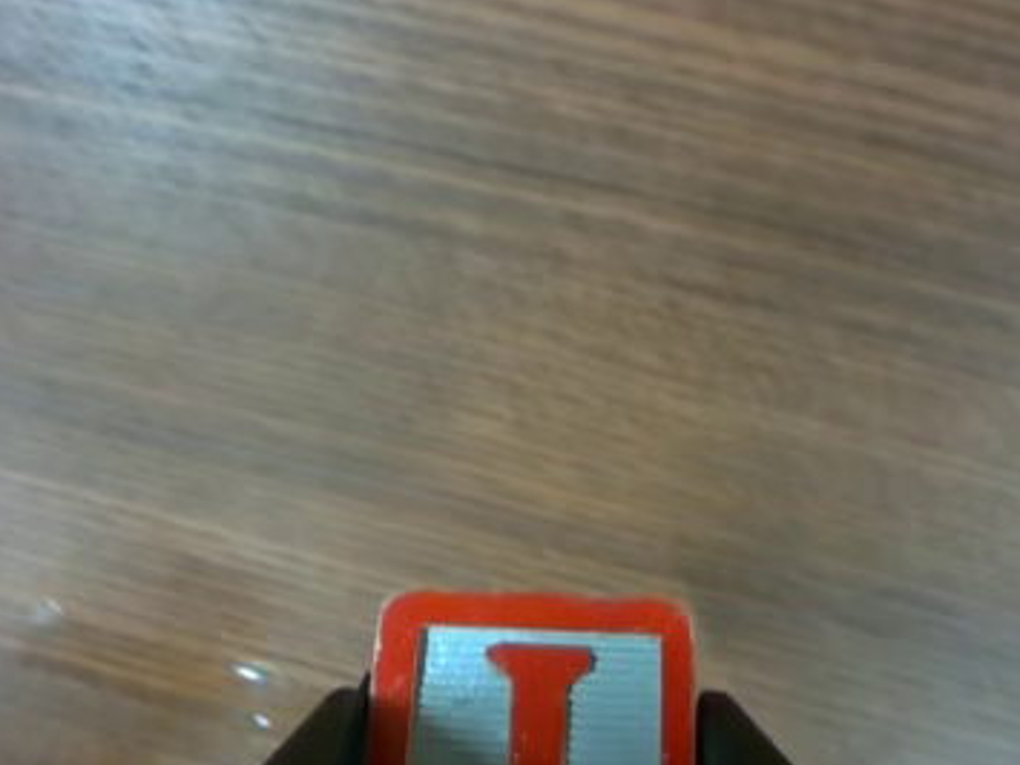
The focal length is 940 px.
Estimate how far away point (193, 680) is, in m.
0.182
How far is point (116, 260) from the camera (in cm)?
15.8
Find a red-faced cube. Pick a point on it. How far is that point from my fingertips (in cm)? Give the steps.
Where the fingertips would meet: pixel (532, 736), depth ≈ 9.5 cm
Red-faced cube: pixel (532, 688), depth ≈ 8.5 cm
Forward = object depth − fingertip depth = 8.5 − 9.5 = -1.0 cm
Right of the fingertips ≈ 0.0 cm
Down from the fingertips ≈ -0.8 cm
Distance = √(forward² + right² + down²) = √((-1.0)² + 0.0² + (-0.8)²) = 1.3 cm
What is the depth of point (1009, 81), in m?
0.132
